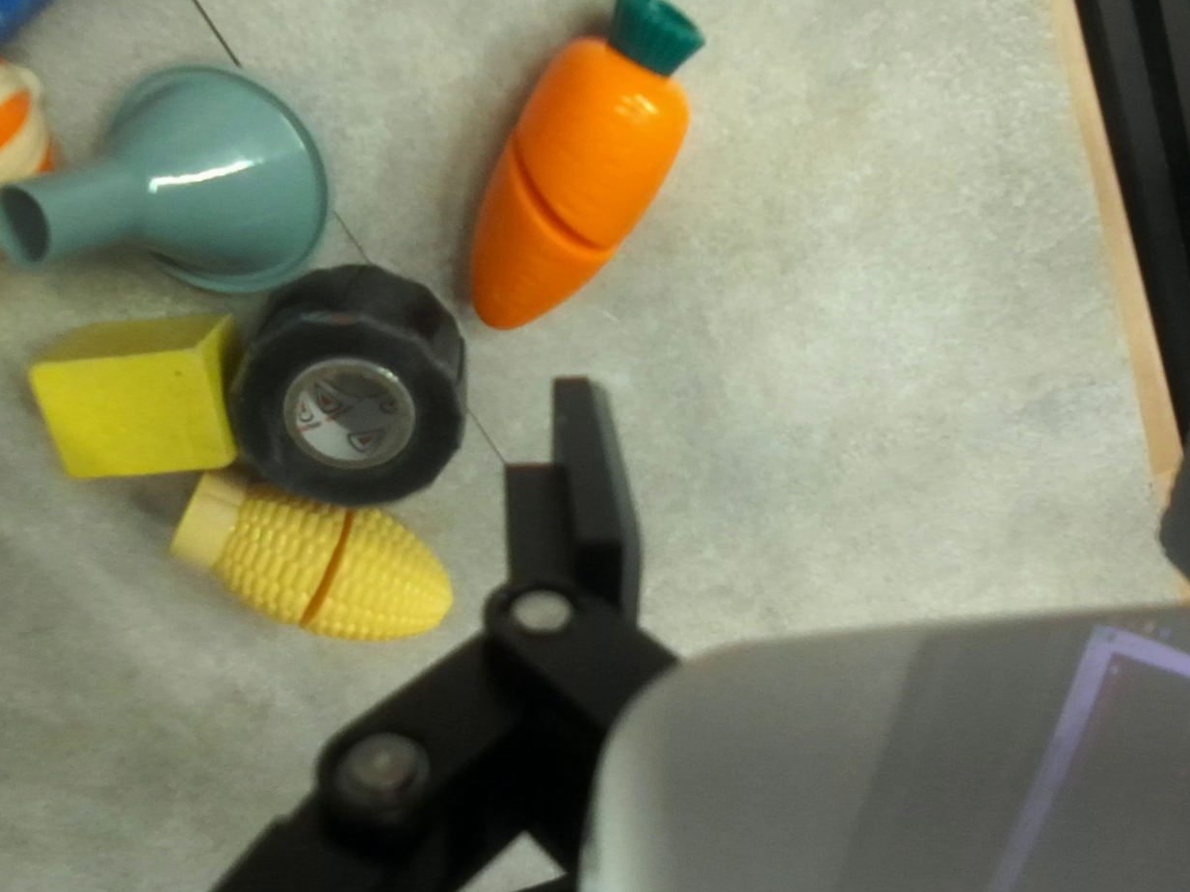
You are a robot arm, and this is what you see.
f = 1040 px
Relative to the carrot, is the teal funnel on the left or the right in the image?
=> Left.
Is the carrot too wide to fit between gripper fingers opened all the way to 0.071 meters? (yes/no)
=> No.
